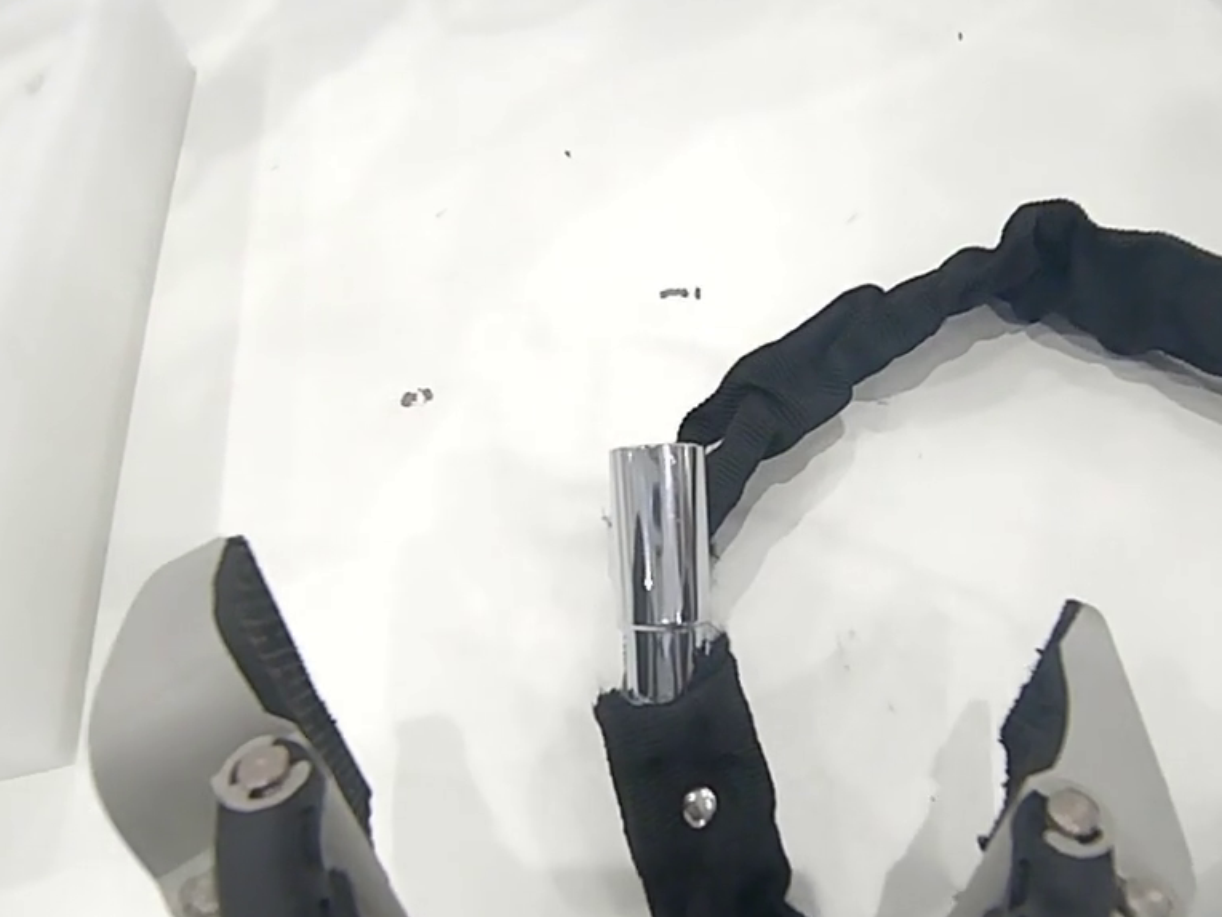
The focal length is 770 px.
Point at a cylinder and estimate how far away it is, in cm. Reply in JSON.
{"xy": [654, 485], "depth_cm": 12.6}
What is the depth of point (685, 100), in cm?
25.7
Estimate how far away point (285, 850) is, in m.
0.078
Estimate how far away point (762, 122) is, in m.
0.247
